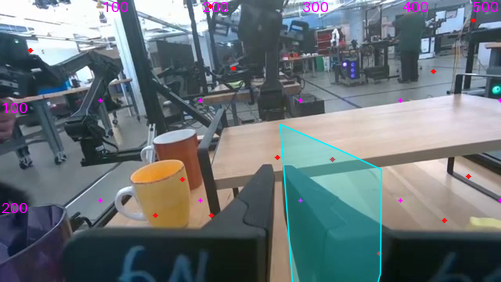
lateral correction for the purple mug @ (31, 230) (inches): left by 8.2
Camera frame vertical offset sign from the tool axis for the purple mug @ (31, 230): down
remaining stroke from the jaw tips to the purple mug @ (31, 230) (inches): 3.5
